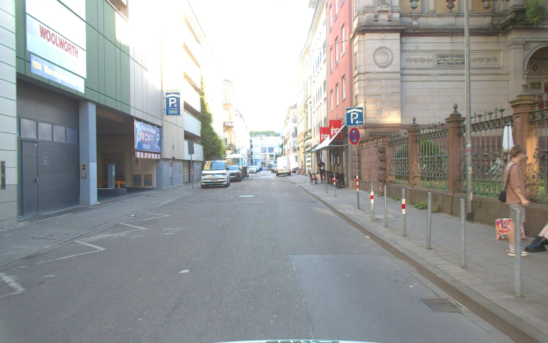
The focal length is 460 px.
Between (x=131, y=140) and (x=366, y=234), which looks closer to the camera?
(x=366, y=234)

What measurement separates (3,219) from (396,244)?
9.60 m

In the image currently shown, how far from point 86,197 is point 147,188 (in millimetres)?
10088

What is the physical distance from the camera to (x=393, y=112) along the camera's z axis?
24253 mm

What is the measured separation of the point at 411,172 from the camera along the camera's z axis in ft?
51.9

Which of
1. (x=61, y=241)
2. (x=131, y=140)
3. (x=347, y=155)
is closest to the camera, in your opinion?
(x=61, y=241)

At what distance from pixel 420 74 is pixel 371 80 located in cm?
297

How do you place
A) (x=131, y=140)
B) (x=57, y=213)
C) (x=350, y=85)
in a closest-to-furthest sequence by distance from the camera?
(x=57, y=213) → (x=350, y=85) → (x=131, y=140)

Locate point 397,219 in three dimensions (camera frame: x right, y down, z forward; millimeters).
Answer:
(3041, 1237, 11820)

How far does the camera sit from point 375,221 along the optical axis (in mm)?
11827

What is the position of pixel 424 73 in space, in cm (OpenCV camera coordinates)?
(789, -494, 2496)

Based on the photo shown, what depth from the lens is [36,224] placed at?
12.3 metres

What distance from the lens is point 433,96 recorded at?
2502cm

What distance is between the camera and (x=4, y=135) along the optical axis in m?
11.7

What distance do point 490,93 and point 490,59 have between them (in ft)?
5.86

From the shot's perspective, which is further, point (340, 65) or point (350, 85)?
point (340, 65)

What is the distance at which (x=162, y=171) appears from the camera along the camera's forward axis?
30683 millimetres

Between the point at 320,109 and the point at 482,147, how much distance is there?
3112cm

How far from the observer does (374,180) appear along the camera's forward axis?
21260 millimetres

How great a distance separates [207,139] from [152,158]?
18314 millimetres

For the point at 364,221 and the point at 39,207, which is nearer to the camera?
the point at 364,221

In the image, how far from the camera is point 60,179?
16.5m

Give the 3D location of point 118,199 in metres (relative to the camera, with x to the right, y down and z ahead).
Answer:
(-6.96, 1.30, 20.03)
